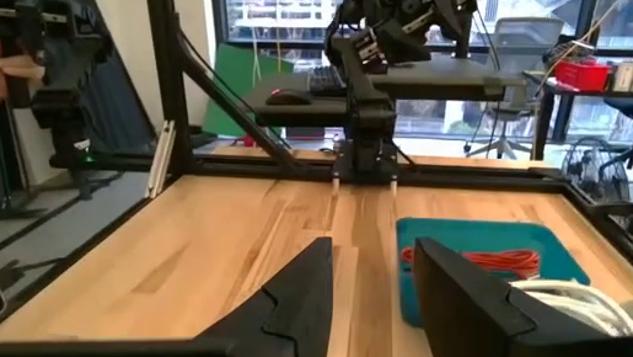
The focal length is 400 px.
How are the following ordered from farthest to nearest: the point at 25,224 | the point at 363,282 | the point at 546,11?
the point at 546,11
the point at 25,224
the point at 363,282

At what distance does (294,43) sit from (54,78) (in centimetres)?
290.7

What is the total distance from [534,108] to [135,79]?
2993 mm

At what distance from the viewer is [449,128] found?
3.360 meters

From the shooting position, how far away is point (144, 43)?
124.41 inches

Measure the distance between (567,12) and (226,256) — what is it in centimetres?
361.1

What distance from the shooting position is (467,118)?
330.7cm

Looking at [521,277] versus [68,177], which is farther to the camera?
[68,177]

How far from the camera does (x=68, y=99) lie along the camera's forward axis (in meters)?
0.792

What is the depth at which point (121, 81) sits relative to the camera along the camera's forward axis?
305.6 cm

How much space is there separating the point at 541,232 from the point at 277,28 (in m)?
3.384

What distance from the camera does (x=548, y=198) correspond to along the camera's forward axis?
26.72 inches

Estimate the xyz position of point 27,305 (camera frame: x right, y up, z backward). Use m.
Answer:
(-0.314, -0.139, -0.449)

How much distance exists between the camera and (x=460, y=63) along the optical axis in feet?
4.289

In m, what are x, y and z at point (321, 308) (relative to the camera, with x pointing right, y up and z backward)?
(0.001, -0.026, -0.080)

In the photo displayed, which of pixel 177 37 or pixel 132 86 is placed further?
pixel 132 86

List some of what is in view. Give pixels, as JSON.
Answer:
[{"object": "bins", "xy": [481, 264]}]

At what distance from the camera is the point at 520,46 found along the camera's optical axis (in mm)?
3021
